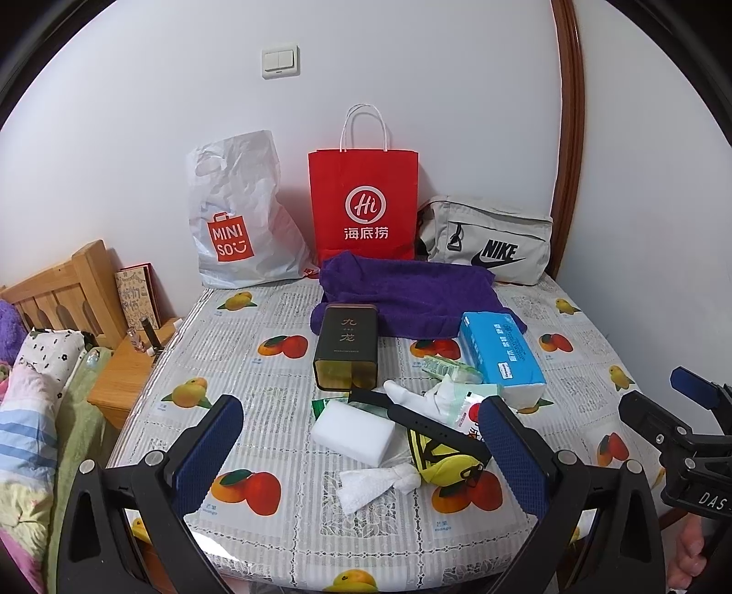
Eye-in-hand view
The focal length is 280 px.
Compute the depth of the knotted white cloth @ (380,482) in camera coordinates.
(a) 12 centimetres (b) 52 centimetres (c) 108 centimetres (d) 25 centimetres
d

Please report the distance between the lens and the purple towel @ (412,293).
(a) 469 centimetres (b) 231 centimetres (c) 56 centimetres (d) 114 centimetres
c

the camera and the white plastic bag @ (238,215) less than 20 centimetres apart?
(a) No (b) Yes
a

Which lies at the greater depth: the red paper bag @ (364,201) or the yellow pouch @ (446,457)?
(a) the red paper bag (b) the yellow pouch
a

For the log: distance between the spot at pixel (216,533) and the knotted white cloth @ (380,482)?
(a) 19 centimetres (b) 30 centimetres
a

